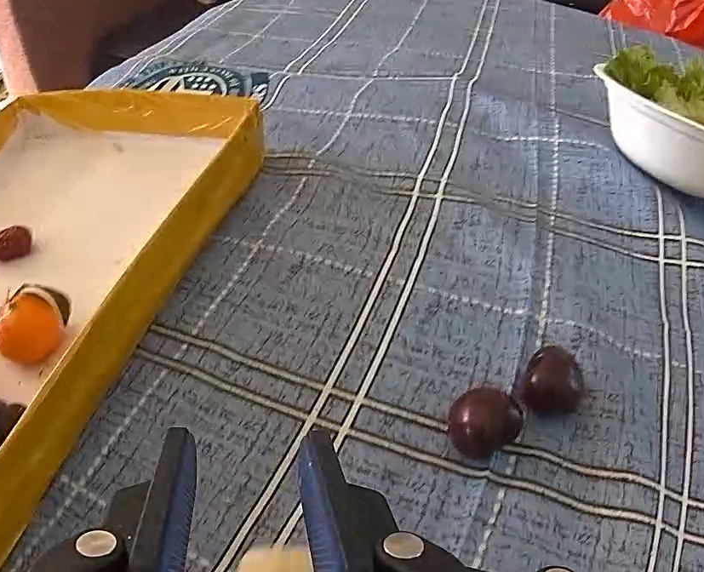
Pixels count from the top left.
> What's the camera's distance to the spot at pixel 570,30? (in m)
Estimated at 0.511 m.
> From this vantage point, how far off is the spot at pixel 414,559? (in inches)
Roughly 2.9 in from the viewpoint.
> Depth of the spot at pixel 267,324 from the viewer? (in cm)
Around 24.5 cm.
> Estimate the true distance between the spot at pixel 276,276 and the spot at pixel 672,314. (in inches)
About 8.5 in, straight-line.
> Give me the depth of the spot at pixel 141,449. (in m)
Approximately 0.197 m.
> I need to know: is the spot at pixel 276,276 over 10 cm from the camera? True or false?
True
